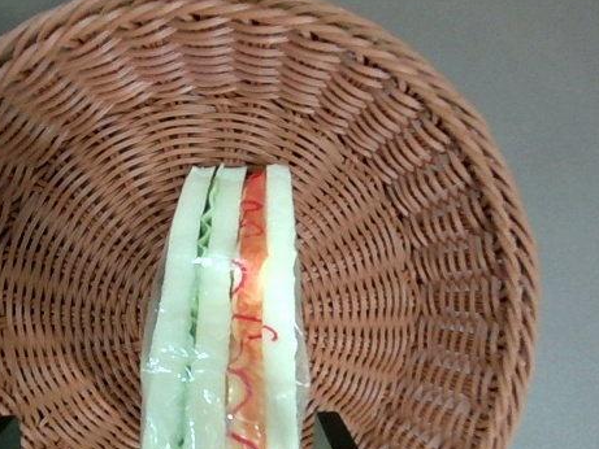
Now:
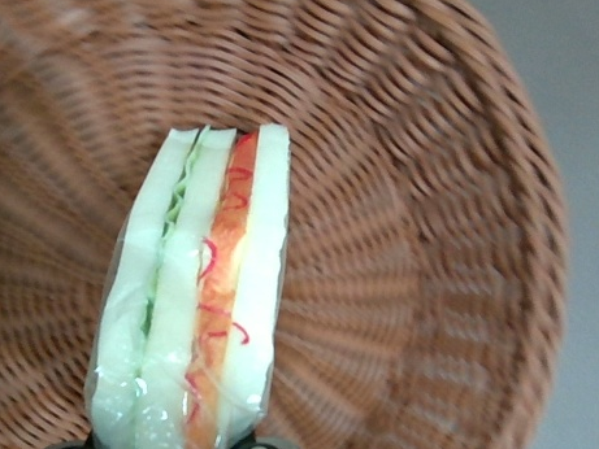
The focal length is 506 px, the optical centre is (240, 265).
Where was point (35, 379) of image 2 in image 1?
[85, 386]
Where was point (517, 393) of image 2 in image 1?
[492, 419]
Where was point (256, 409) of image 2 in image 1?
moved
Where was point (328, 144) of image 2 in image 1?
[343, 199]
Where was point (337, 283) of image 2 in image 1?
[345, 317]
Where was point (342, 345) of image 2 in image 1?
[346, 369]
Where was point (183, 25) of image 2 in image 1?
[228, 95]
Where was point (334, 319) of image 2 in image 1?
[340, 347]
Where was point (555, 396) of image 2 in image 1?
[526, 420]
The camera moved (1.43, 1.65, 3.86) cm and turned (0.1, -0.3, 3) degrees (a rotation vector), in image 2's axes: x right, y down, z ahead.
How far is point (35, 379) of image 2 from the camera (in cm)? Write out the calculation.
Same point in image 1: (85, 386)
Lens distortion: small
Corrected for the turn = (85, 386) rotated by (-0.1, 0.3, -3) degrees = (94, 395)
Shift in x = 94 - 35 = 59 px
Pixels from centre = 94 - 240 = -146 px
Depth = (focal length * move right - pixels from centre * move ahead) / shift = (506 * 1.43 - (-146) * 3.86) / 59 = (723.58 - (-563.56)) / 59 = 1287.14 / 59 = 21.8 cm
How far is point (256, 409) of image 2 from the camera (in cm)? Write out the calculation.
Same point in image 1: it moved, so can't triangulate
Estimated depth ≈ 12.9 cm
